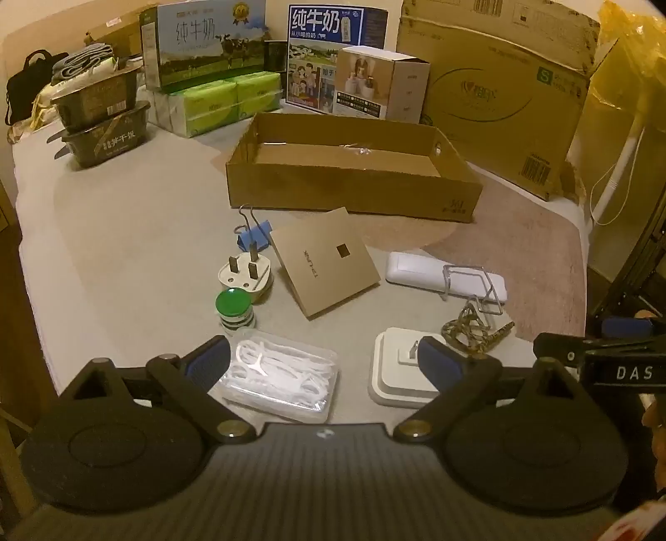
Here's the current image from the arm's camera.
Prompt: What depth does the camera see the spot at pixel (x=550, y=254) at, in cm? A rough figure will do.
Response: Close to 38 centimeters.

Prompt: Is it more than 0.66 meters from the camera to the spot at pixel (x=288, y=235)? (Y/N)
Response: N

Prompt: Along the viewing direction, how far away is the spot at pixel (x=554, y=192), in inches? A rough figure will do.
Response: Approximately 21 inches.

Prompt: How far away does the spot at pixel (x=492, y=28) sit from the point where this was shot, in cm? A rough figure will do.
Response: About 38 centimeters.

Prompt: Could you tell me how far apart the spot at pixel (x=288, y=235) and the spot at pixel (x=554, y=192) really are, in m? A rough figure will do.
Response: I get 0.61 meters.

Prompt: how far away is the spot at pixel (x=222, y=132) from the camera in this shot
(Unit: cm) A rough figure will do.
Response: 57 centimeters or so.

